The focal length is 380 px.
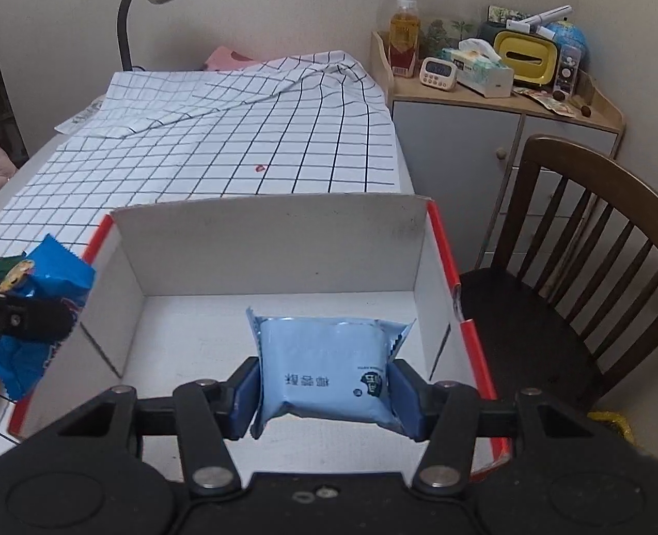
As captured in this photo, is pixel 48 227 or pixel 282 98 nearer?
pixel 48 227

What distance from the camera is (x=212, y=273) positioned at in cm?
35.1

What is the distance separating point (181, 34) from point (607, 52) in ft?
3.829

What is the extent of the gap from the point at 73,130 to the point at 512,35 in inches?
42.37

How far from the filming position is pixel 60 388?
8.30 inches

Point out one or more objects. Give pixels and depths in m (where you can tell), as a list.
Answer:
- pale blue snack packet [326,364]: 0.134 m
- cluttered cabinet [461,140]: 0.763 m
- wooden chair [590,256]

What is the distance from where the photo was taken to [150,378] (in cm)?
30.3

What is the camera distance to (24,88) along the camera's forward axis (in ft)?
2.997

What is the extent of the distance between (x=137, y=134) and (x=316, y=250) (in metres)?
0.558

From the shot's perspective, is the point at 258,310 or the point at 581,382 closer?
the point at 258,310

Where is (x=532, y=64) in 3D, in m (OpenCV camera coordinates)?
(0.506, -0.510, 0.766)

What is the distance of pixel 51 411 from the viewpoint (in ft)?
0.639

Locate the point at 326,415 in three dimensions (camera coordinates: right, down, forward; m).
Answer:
(-0.001, 0.050, 0.125)

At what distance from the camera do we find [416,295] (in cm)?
35.3

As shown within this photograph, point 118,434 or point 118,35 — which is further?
point 118,35

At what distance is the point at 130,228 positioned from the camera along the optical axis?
1.018 ft

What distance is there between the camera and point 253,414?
11.5 cm

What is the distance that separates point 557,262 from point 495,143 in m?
0.293
